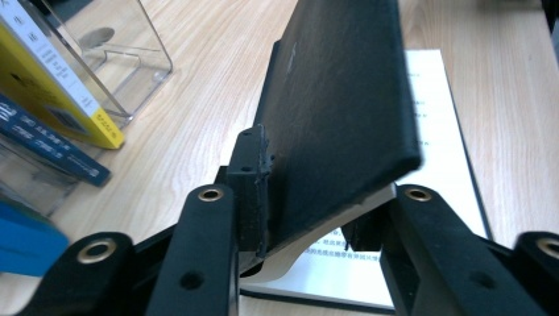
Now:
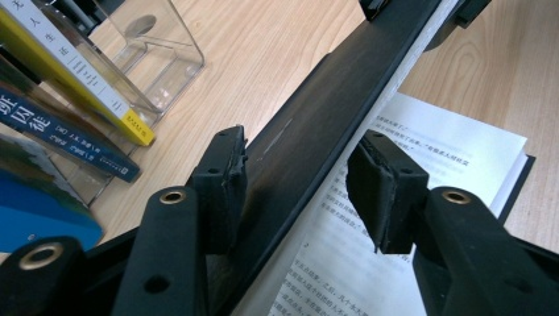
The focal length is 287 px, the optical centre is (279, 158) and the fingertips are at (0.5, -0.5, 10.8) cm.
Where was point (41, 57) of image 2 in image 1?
[3, 43]
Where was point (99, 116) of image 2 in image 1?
[60, 117]
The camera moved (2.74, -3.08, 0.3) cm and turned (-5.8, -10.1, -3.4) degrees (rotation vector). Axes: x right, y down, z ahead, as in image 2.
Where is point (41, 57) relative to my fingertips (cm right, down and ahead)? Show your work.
Same point in image 1: (3, 43)
Lens distortion: small
Without the rotation = (3, 43) rotated by (5.8, 10.1, 3.4) degrees = (85, 13)
Parallax in x = 85 - 41 = 44 px
Pixels from centre = 85 - 279 = -194 px
Depth = (focal length · move right - pixels from centre · move ahead) / parallax = (287 · 2.74 - (-194) · 0.3) / 44 = (786.38 - (-58.2)) / 44 = 844.58 / 44 = 19.2 cm
Right of the camera ≈ -16.1 cm
Down from the camera ≈ -6.8 cm
From the fingertips = (right, down, depth) - fingertips = (-16.1, -6.8, 19.2) - (0.5, -0.5, 10.8) = (-16.6, -6.3, 8.4) cm
Between the fingers? no
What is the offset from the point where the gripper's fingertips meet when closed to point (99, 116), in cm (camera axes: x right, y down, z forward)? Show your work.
Same point in image 1: (60, 117)
Lens distortion: small
Without the rotation = (60, 117) rotated by (5.8, 10.1, 3.4) degrees = (131, 82)
Parallax in y = 82 - 116 = -34 px
Pixels from centre = 82 - 158 = -76 px
Depth = (focal length · move down - pixels from centre · move ahead) / parallax = (287 · (-3.08) - (-76) · 0.3) / (-34) = (-883.96 - (-22.8)) / (-34) = -861.16 / (-34) = 25.3 cm
Right of the camera = (x - centre x) · depth / focal length = (99 - 279) · 25.3 / 287 = -15.9 cm
Down from the camera = (y - centre y) · depth / focal length = (116 - 158) · 25.3 / 287 = -3.7 cm
From the fingertips = (right, down, depth) - fingertips = (-15.9, -3.7, 25.3) - (0.5, -0.5, 10.8) = (-16.4, -3.2, 14.5) cm
Between the fingers? no
